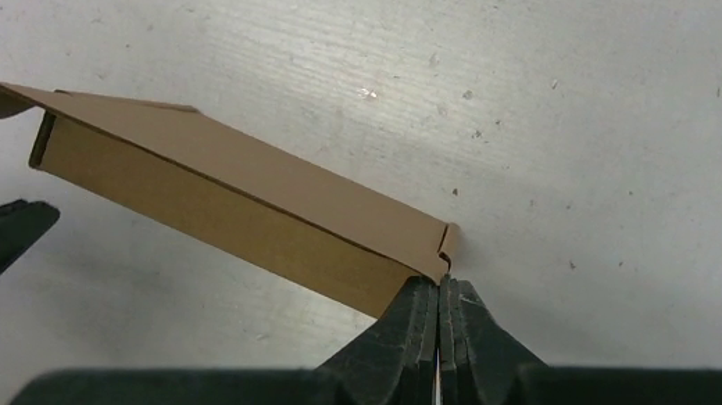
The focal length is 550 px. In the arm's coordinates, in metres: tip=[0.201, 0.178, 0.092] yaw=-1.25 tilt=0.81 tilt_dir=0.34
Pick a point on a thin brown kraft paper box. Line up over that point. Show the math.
Thin brown kraft paper box: at (170, 162)
Spot straight below the gripper: (434, 237)
Error right in the picture ≈ -0.078 m
Error up in the picture ≈ 0.027 m
Picture right, in the arm's axes = (cos(yaw), sin(yaw)) = (cos(-1.25), sin(-1.25)) = (0.315, -0.949)
Picture up, in the arm's axes = (-sin(yaw), cos(yaw)) = (0.949, 0.315)
Move = error right × picture right + error up × picture up = -0.078 × (0.315, -0.949) + 0.027 × (0.949, 0.315) = (0.001, 0.083) m
Goal = tip + move = (0.201, 0.178) + (0.001, 0.083) = (0.202, 0.261) m
Distance to move = √(0.001² + 0.083²) = 0.083 m
Already lined up (within 0.02 m)? 0.083 ≥ 0.02, so no
